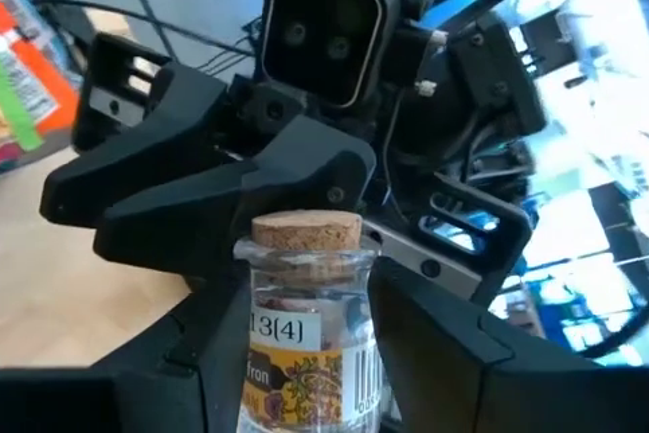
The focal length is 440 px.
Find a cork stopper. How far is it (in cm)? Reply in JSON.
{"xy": [308, 230], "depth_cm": 9.7}
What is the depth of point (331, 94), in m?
0.156
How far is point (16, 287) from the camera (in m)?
0.362
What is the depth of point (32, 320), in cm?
36.2
